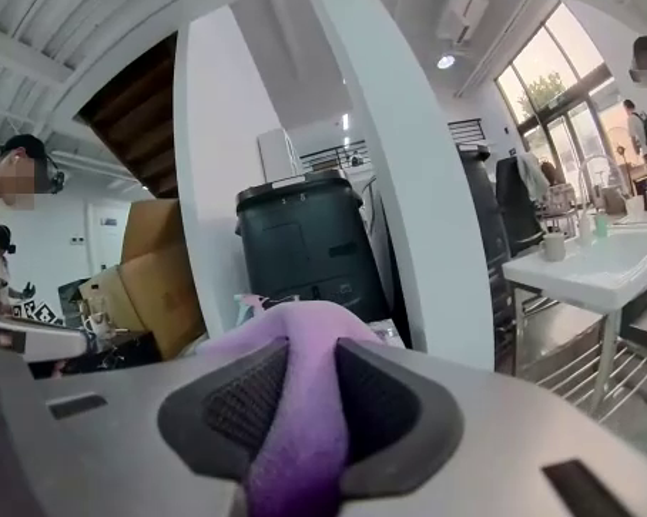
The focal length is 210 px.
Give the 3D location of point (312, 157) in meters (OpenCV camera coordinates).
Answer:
(-0.260, -2.600, 5.163)

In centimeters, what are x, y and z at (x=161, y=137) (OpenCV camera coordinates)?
(-156.3, -113.9, 156.4)

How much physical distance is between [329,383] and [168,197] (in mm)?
2848

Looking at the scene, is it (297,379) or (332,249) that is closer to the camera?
(297,379)

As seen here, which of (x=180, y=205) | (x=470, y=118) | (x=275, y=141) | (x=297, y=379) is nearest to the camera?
(x=297, y=379)

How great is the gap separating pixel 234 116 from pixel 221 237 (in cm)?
105.2

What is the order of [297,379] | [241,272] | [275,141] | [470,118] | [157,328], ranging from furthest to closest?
1. [470,118]
2. [275,141]
3. [241,272]
4. [157,328]
5. [297,379]

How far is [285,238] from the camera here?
2.723 feet

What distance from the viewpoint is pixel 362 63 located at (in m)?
0.494

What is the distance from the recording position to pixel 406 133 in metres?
0.507

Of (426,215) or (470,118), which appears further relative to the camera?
(470,118)

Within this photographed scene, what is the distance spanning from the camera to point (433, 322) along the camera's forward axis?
0.552 m

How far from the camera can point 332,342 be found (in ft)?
0.377

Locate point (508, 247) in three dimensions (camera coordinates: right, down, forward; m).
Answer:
(0.919, -0.035, 0.898)

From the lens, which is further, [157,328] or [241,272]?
[241,272]

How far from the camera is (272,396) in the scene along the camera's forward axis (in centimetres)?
10.2

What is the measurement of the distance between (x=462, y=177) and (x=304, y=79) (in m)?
4.434

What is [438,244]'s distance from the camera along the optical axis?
0.530 m

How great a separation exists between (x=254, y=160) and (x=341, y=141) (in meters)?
4.367

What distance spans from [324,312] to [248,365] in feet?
0.169

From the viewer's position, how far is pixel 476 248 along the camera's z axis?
51.9 centimetres

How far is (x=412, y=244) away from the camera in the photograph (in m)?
0.537

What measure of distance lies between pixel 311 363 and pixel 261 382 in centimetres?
2.9
